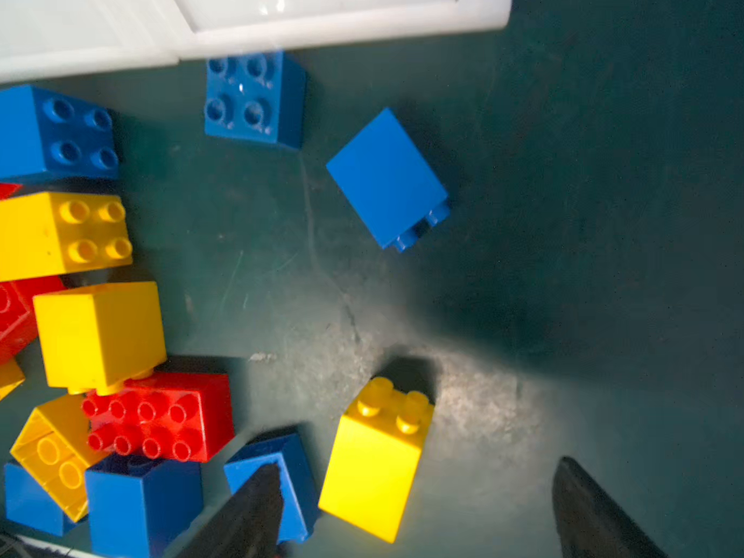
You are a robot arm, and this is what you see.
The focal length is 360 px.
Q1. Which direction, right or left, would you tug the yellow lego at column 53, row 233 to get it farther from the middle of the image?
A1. Left

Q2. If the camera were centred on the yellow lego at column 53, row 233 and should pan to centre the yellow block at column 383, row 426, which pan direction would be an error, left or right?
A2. Left

